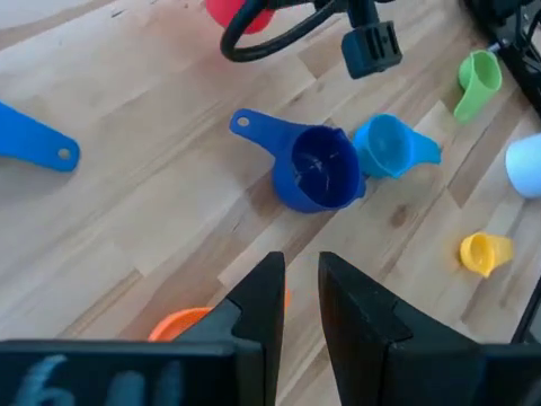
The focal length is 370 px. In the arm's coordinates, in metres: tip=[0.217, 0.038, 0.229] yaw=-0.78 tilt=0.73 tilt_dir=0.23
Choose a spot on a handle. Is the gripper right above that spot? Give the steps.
Handle: at (273, 133)
Where the gripper would land: (165, 291)
Offset right in the image ≈ 0.079 m
Offset up in the image ≈ 0.143 m
Image right, in the arm's axes = (cos(yaw), sin(yaw)) = (cos(-0.78), sin(-0.78)) = (0.711, -0.703)
Image up, in the arm's axes = (-sin(yaw), cos(yaw)) = (0.703, 0.711)
Move = offset right × image right + offset up × image up = 0.079 × (0.711, -0.703) + 0.143 × (0.703, 0.711) = (0.157, 0.046) m
New position = tip + move = (0.217, 0.038) + (0.157, 0.046) = (0.374, 0.084) m
Length of the move = √(0.157² + 0.046²) = 0.164 m
Lined up (within 0.02 m)? 0.164 ≥ 0.02, so no
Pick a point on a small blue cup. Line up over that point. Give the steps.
Small blue cup: at (316, 170)
Where the gripper would land: (165, 291)
Offset right in the image ≈ 0.153 m
Offset up in the image ≈ 0.132 m
Image right, in the arm's axes = (cos(yaw), sin(yaw)) = (cos(-0.78), sin(-0.78)) = (0.711, -0.703)
Image up, in the arm's axes = (-sin(yaw), cos(yaw)) = (0.703, 0.711)
Move = offset right × image right + offset up × image up = 0.153 × (0.711, -0.703) + 0.132 × (0.703, 0.711) = (0.202, -0.014) m
New position = tip + move = (0.217, 0.038) + (0.202, -0.014) = (0.419, 0.024) m
Length of the move = √(0.202² + (-0.014)²) = 0.202 m
Already lined up (within 0.02 m)? 0.202 ≥ 0.02, so no
